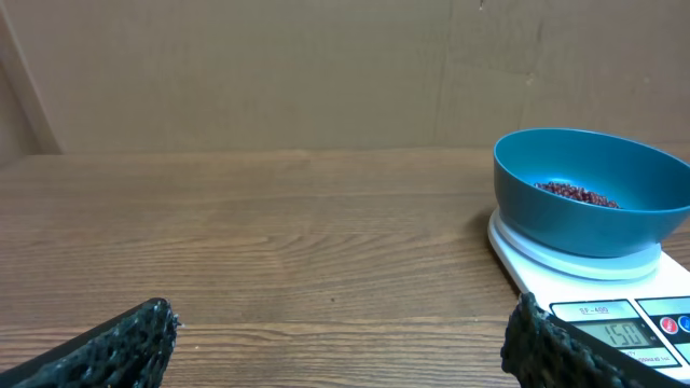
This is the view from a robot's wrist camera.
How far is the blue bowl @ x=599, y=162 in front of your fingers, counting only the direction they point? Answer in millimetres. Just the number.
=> 290
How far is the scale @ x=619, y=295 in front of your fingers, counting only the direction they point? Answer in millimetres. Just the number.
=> 153
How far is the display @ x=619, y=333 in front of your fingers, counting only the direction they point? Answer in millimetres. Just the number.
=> 121
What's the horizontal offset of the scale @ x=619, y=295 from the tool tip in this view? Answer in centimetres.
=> 22.9 right
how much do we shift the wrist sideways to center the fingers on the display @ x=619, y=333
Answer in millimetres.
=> 209 right
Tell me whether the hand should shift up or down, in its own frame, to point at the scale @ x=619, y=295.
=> down
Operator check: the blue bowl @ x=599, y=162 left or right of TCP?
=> right
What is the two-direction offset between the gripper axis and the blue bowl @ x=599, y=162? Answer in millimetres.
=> 280 right and 63 down
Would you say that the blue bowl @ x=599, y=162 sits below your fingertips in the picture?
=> no
